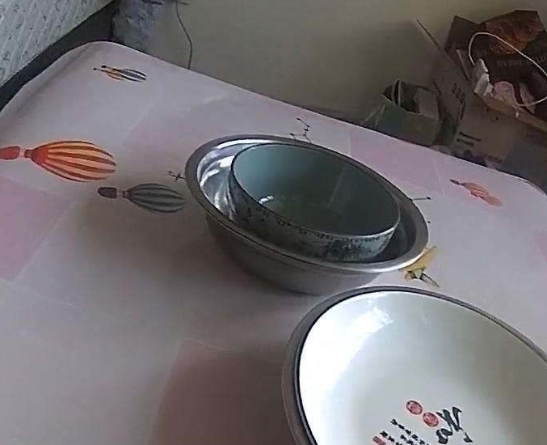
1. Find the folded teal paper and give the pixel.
I can't find the folded teal paper in this picture.
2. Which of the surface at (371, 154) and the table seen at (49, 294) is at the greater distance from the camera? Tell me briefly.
The surface at (371, 154) is further.
